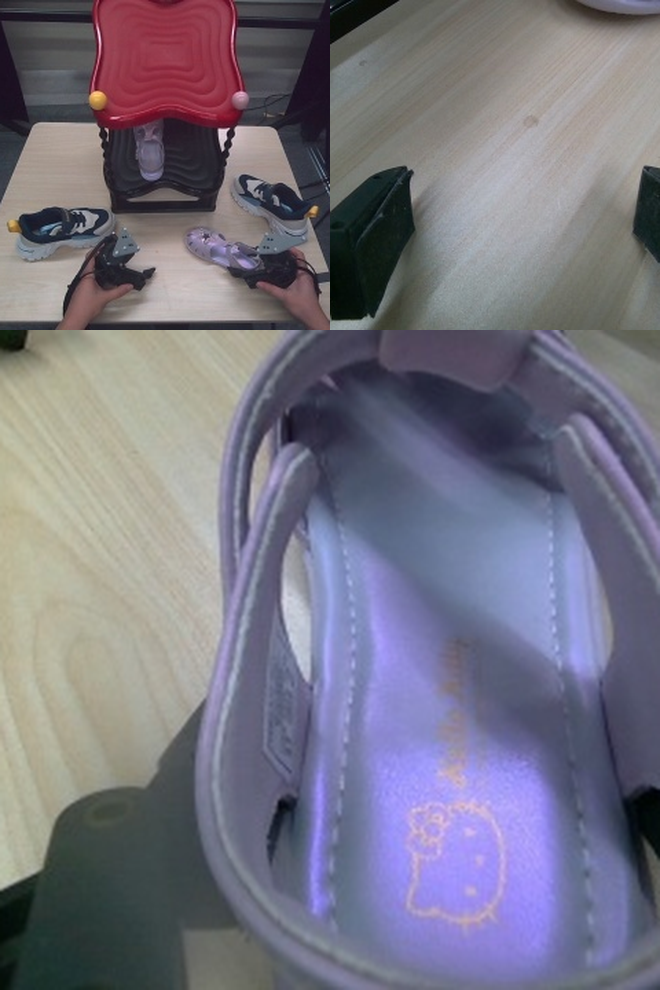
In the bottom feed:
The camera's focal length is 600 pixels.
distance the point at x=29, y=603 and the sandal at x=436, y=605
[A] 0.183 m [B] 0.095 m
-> B
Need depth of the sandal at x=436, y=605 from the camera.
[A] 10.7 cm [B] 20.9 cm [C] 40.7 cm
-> A
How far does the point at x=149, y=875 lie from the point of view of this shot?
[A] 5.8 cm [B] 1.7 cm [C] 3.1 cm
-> A
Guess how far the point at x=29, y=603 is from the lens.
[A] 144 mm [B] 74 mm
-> A
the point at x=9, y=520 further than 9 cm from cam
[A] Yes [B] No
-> A
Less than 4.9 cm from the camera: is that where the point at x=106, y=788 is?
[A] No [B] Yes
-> A
